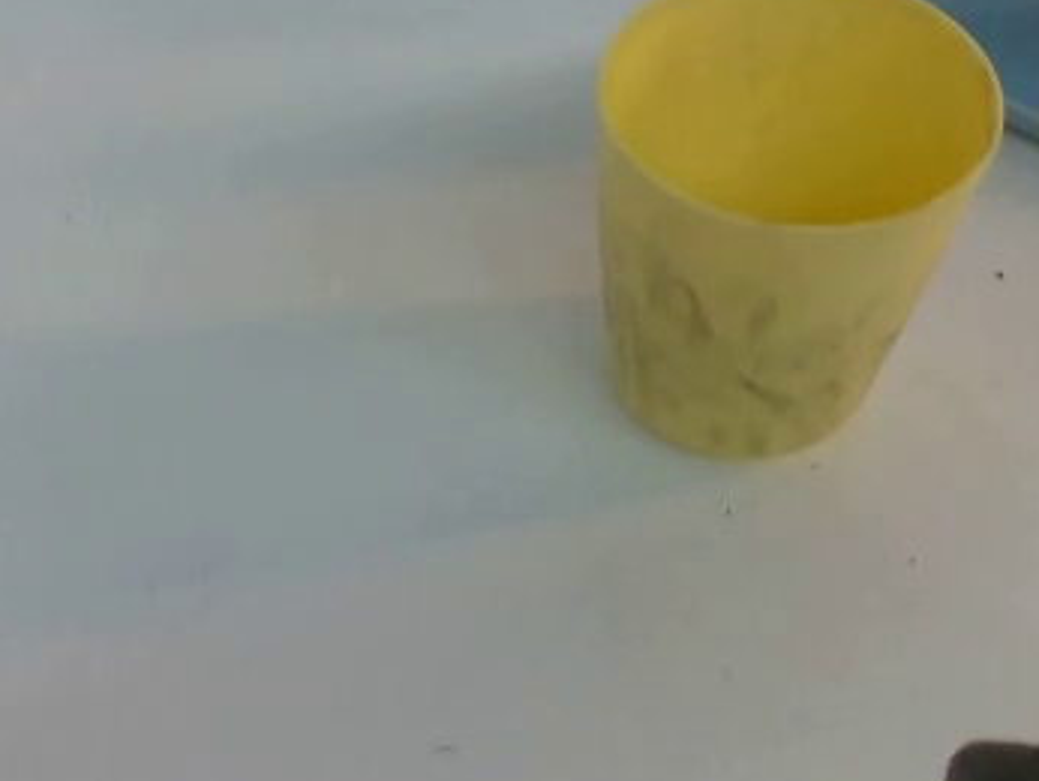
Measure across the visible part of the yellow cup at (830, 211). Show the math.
True size ≈ 7.1 cm
Edge pixels: (601, 215), (964, 209)
Size in the image = √((964 - 601)² + (215 - 209)²) = 363 px
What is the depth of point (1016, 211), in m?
0.461
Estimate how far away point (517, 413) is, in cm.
42.1
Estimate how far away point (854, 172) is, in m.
0.403
